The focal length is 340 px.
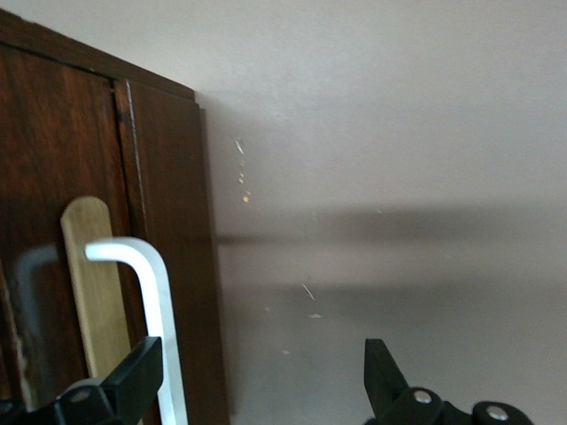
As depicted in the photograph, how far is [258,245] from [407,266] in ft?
0.430

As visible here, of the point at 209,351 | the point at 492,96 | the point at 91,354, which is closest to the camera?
the point at 91,354

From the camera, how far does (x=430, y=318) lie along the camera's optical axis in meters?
0.300

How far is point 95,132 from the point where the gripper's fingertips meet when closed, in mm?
133

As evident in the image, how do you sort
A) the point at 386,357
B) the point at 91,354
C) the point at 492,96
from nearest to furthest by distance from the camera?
the point at 386,357 → the point at 91,354 → the point at 492,96

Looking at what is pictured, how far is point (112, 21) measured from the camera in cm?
28.5

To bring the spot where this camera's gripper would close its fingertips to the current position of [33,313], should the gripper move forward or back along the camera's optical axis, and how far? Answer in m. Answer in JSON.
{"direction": "back", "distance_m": 0.035}

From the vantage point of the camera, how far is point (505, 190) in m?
0.271

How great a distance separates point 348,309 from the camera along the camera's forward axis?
308 millimetres

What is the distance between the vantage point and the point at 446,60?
0.850 ft

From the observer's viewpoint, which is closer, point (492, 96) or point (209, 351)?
point (492, 96)

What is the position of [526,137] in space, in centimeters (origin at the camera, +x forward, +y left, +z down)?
(26.2, -18.5, -6.1)

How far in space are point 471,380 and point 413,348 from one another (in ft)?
0.197

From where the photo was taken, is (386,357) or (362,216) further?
(362,216)

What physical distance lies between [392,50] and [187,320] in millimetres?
255

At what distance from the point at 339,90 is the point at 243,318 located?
21.9cm

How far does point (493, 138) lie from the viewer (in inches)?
10.45

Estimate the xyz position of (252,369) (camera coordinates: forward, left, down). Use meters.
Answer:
(0.333, 0.033, 0.150)

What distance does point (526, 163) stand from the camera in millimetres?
266

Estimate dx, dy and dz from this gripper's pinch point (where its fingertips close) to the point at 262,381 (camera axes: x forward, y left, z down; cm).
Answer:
(17.0, 1.3, 9.9)

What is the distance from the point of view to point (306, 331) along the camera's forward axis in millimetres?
318

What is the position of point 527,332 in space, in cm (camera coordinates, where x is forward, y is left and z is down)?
(29.1, -20.7, 9.9)

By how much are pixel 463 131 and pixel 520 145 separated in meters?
0.044

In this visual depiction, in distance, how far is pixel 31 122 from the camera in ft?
0.431

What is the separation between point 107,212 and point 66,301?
0.152 feet

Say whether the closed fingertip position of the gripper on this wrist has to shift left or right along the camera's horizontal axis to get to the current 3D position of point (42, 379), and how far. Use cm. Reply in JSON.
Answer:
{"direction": "left", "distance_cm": 8.4}

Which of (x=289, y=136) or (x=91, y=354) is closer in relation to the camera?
(x=91, y=354)
